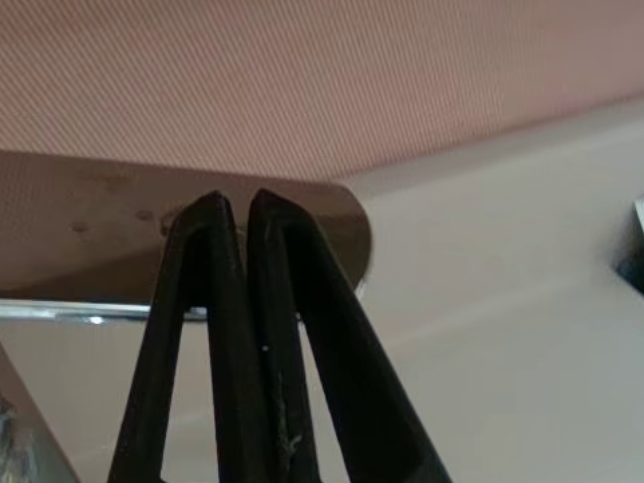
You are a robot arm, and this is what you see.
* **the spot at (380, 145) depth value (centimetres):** 30.1
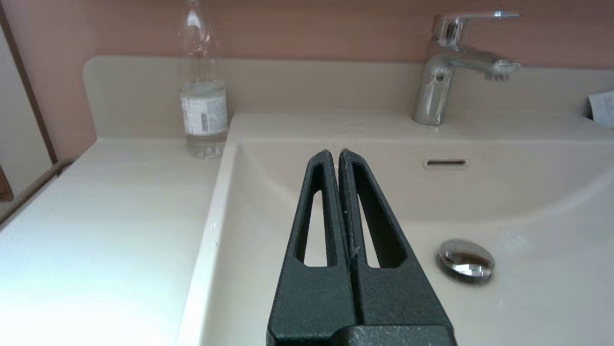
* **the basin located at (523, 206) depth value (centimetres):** 53.2
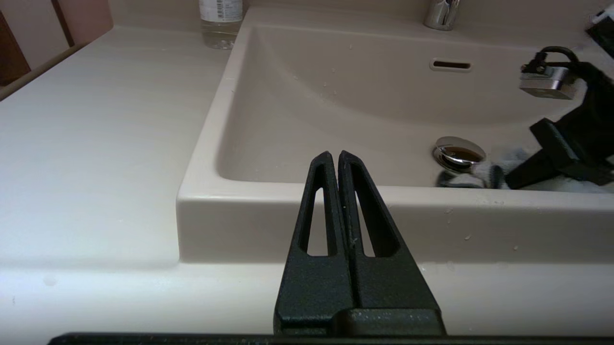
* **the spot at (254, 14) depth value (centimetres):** 47.3
